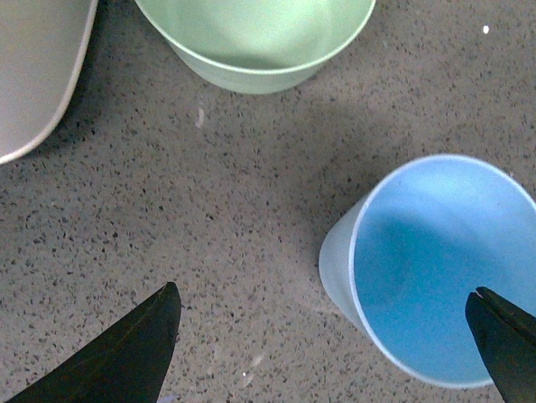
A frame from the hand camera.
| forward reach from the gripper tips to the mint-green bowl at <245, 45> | 5.8 inches |
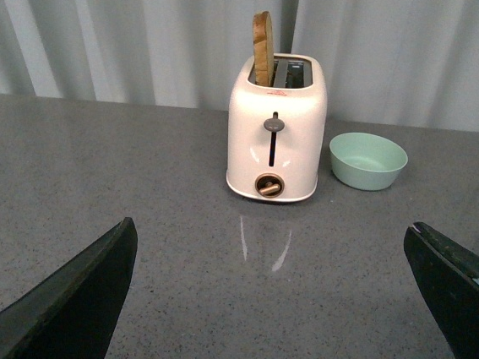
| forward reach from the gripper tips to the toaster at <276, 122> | 11.1 inches |
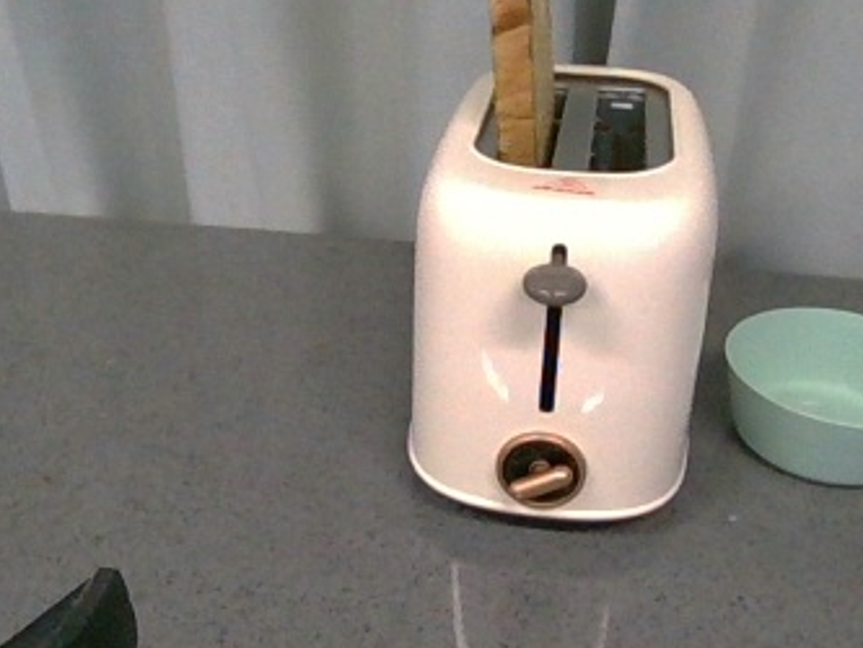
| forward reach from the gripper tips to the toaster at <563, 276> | 11.1 inches |
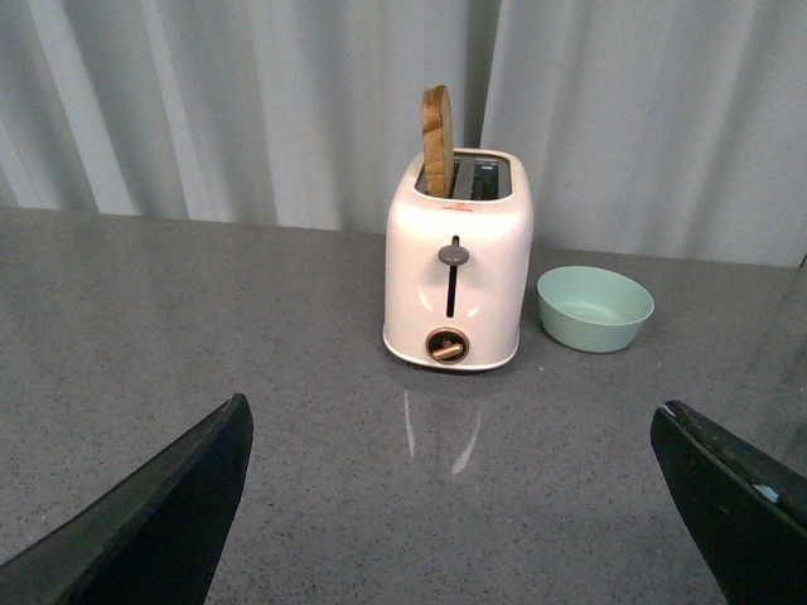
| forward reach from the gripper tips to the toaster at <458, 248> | 11.1 inches |
